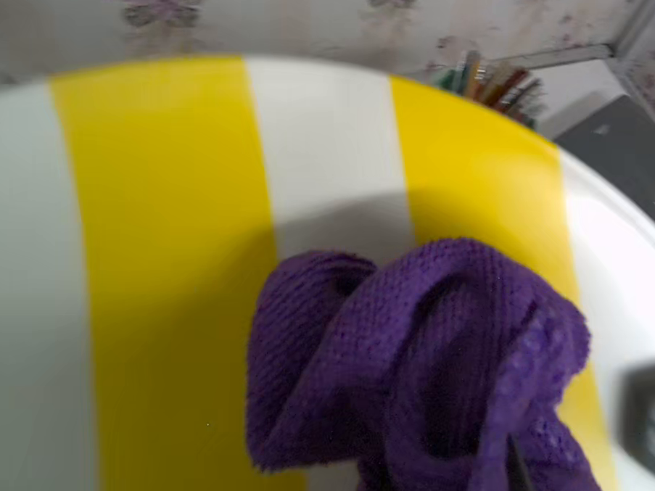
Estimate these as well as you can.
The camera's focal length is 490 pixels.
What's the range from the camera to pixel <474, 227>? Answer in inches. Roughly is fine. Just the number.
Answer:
4
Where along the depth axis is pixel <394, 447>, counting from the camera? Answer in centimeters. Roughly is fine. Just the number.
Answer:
7
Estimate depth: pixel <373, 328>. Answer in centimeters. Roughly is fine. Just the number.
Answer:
8
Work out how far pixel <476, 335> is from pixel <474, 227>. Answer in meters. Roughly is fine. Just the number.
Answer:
0.03
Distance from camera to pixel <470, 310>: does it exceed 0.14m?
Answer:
Nope
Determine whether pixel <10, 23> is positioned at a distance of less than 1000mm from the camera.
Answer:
Yep
